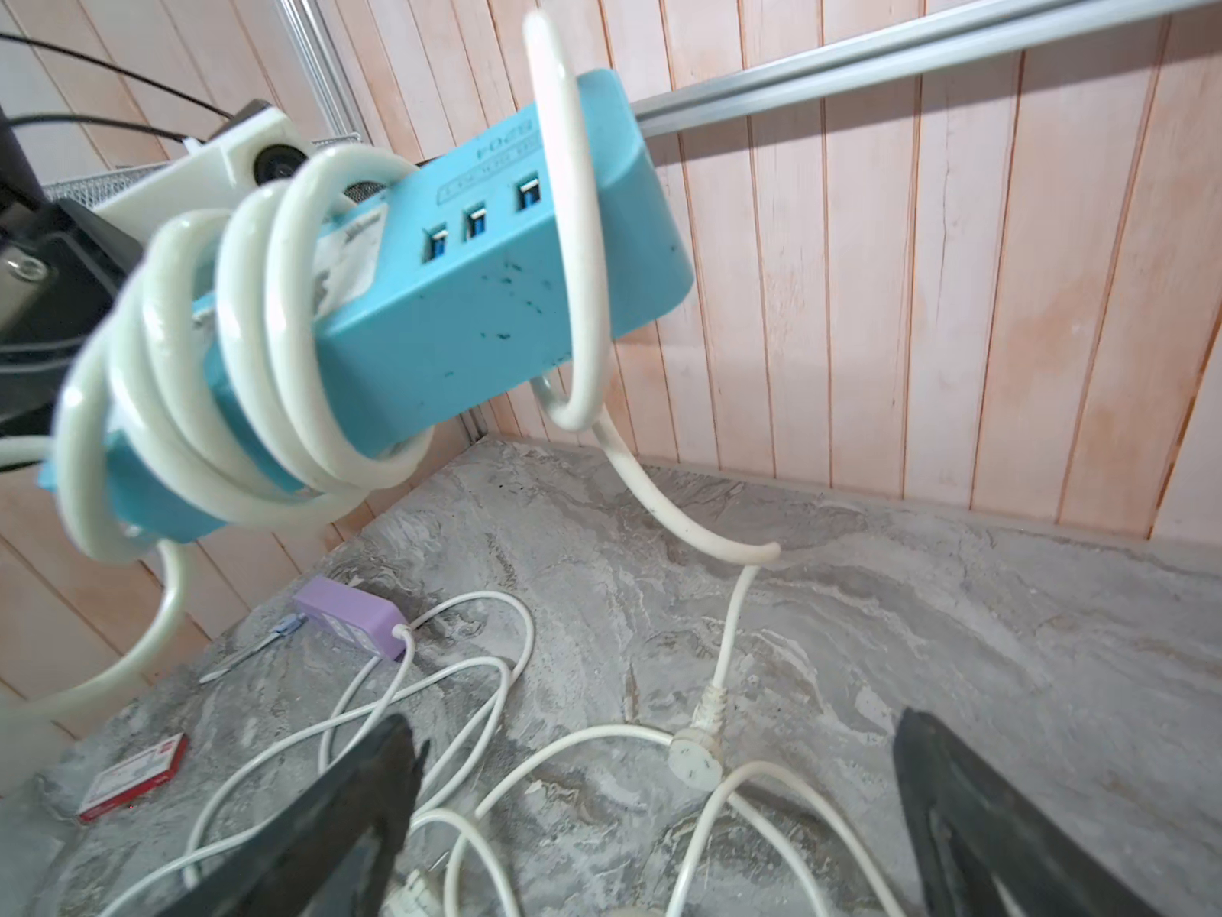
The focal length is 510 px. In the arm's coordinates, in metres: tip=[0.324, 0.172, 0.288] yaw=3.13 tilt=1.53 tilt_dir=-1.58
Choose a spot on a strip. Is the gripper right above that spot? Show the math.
Strip: pixel (481, 293)
Spot straight below the gripper: below the picture
Gap right in the picture ≈ -0.020 m
Gap up in the picture ≈ 0.042 m
Picture right, in the arm's axes = (cos(yaw), sin(yaw)) = (cos(3.13), sin(3.13)) = (-1.000, 0.012)
Picture up, in the arm's axes = (-sin(yaw), cos(yaw)) = (-0.012, -1.000)
Move = gap right · picture right + gap up · picture up = -0.020 · (-1.000, 0.012) + 0.042 · (-0.012, -1.000) = (0.019, -0.042) m
Target = tip + move = (0.324, 0.172) + (0.019, -0.042) = (0.343, 0.130) m
Length of the move = √(0.019² + (-0.042)²) = 0.046 m
Lined up (within 0.02 m)? 0.046 ≥ 0.02, so no
